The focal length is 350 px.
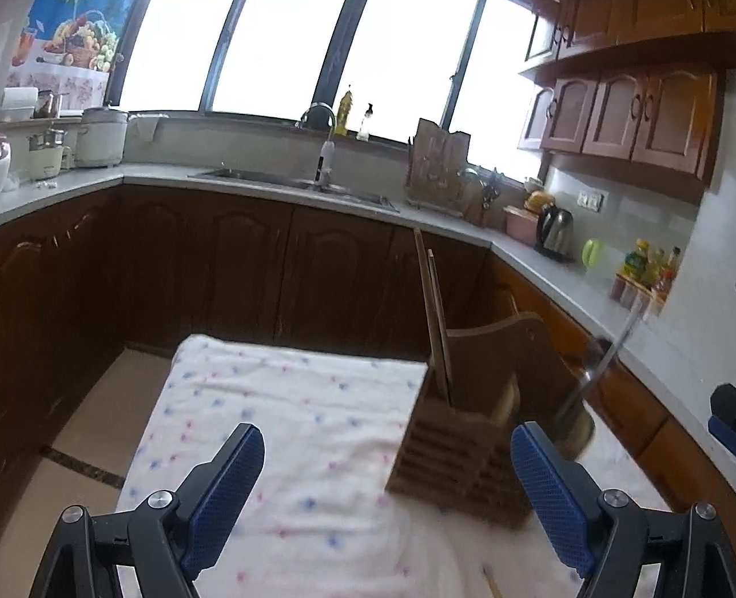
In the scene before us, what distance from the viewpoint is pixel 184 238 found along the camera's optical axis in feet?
3.847

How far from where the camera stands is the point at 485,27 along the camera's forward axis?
4.413ft

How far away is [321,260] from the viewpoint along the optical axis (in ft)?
3.892

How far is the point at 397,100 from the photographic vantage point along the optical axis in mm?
1482

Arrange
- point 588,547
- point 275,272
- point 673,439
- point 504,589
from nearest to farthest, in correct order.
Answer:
point 588,547, point 504,589, point 673,439, point 275,272

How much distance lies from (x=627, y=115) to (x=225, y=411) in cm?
148.9

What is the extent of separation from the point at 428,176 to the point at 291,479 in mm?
1417

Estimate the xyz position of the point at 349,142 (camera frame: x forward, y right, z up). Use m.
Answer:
(1.508, -0.088, 0.695)

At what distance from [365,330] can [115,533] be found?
4.011 feet

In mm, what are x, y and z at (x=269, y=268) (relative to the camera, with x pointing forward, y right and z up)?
(1204, -333, 104)

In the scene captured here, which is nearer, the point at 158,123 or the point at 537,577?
the point at 537,577

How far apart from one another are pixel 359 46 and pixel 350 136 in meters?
0.494

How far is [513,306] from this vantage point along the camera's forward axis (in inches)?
41.06

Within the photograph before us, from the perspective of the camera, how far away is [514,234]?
1.603m

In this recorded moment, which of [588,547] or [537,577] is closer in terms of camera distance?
[588,547]

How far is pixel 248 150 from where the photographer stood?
156.9 centimetres

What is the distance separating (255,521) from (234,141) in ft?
5.636

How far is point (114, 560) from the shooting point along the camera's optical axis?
2.06 inches

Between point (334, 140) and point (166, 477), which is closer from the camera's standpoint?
point (166, 477)

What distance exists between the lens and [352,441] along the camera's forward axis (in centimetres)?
34.0

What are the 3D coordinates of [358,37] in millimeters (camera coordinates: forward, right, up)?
(1408, -62, 1253)

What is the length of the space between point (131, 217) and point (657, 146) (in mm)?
1828

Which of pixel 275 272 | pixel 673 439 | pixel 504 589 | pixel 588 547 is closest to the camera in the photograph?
pixel 588 547
